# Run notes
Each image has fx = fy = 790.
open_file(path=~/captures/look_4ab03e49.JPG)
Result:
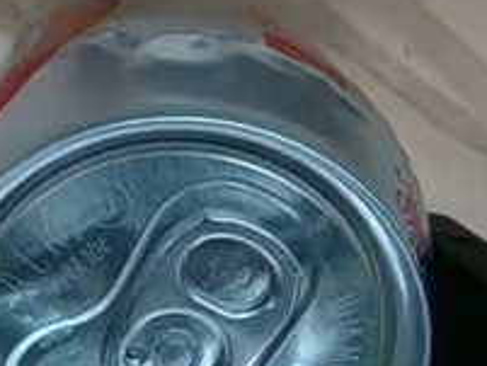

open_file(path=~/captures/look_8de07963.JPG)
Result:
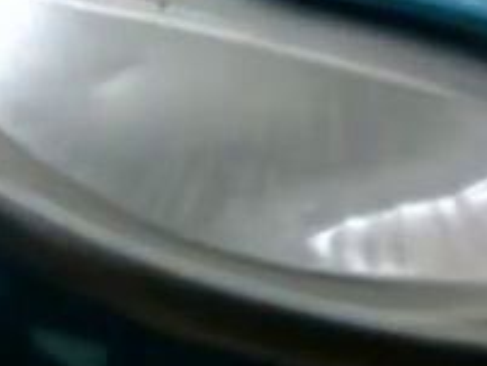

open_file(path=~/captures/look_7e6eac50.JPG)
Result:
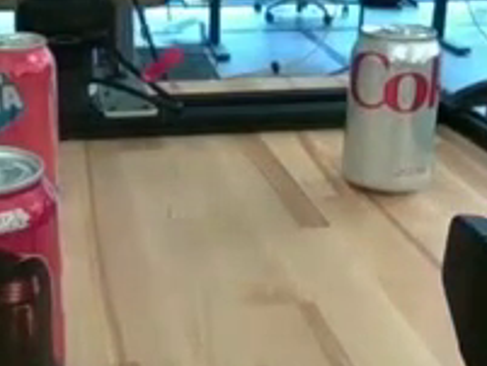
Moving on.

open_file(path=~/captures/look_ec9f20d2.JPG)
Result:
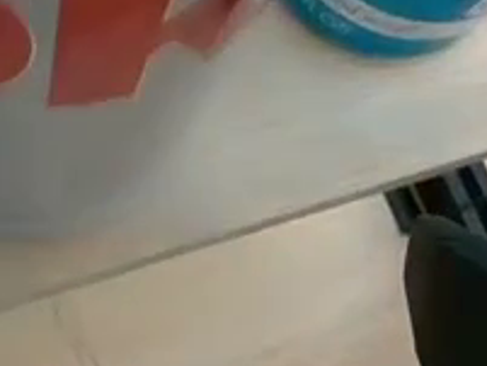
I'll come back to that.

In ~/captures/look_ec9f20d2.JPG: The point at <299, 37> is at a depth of 174mm.
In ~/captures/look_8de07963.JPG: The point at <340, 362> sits 64mm from the camera.
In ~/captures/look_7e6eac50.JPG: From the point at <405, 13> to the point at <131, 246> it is 4186mm.
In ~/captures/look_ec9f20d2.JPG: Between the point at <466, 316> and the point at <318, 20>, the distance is 84mm.
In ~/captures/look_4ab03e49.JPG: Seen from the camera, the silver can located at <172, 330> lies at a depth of 85mm.
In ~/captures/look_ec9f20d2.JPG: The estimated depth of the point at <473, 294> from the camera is 104mm.
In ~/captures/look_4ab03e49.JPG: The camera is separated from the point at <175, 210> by 81mm.
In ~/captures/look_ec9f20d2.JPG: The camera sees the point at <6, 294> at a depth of 143mm.
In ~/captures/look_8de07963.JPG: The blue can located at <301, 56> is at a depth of 101mm.
